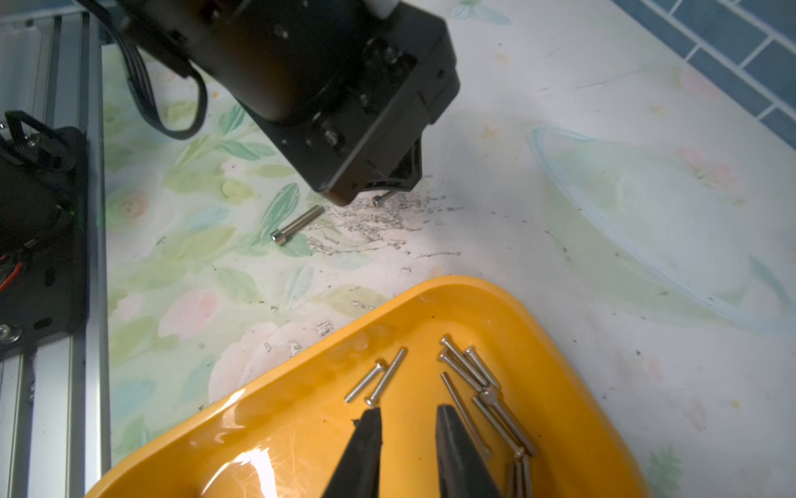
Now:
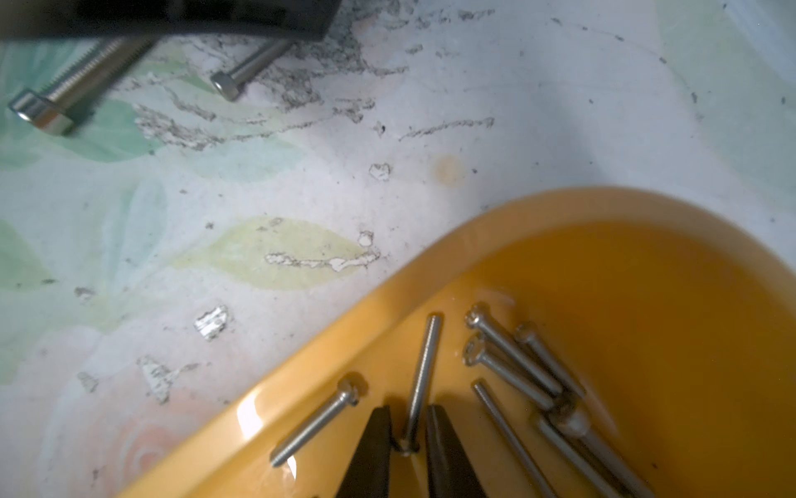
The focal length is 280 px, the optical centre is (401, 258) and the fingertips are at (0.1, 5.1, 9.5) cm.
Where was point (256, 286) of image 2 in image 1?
[344, 315]
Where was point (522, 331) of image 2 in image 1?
[466, 350]
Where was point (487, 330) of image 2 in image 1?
[449, 346]
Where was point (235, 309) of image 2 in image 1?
[334, 323]
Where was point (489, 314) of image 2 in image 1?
[450, 339]
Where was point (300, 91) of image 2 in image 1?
[375, 235]
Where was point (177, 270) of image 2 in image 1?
[312, 303]
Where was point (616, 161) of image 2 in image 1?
[517, 275]
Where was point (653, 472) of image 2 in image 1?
[538, 438]
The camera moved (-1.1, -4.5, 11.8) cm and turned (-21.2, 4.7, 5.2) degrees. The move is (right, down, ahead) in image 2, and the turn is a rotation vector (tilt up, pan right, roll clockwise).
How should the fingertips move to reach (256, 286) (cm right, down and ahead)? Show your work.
Match in image 1: (344, 315)
Lens distortion: small, but non-square pixels can throw off triangulation
Estimated depth ≈ 10.1 cm
Right of the camera = (x − centre x) × depth ÷ focal length = (256 − 401) × 10.1 ÷ 280 = -5.2 cm
Down from the camera = (y − centre y) × depth ÷ focal length = (286 − 258) × 10.1 ÷ 280 = 1.0 cm
Offset = (right, down, depth) − fingertips = (-5.2, 1.0, 10.1) − (0.1, 5.1, 9.5) = (-5.3, -4.1, 0.6) cm
Would closing now pinch that exact spot? no
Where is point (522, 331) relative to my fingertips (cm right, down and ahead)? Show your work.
Match in image 1: (466, 350)
Lens distortion: small, but non-square pixels can throw off triangulation
Estimated depth ≈ 10.2 cm
Right of the camera ≈ 4.4 cm
Down from the camera ≈ 2.5 cm
Offset = (right, down, depth) − fingertips = (4.4, 2.5, 10.2) − (0.1, 5.1, 9.5) = (4.3, -2.6, 0.7) cm
Would closing now pinch that exact spot? no
